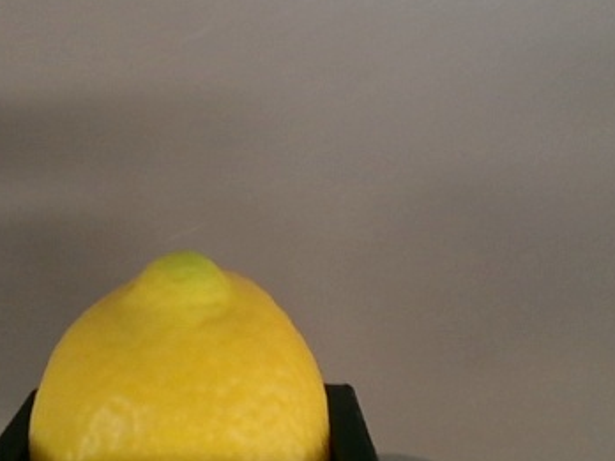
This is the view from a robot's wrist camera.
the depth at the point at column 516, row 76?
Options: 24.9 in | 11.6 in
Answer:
11.6 in
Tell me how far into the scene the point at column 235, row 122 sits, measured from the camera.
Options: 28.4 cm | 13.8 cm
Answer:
28.4 cm
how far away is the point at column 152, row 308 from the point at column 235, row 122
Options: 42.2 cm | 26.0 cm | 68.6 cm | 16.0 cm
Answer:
16.0 cm
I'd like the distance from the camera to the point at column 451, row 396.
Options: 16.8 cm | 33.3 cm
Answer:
33.3 cm
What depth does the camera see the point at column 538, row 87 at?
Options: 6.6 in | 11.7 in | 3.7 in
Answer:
11.7 in
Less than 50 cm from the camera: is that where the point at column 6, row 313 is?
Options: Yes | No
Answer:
Yes
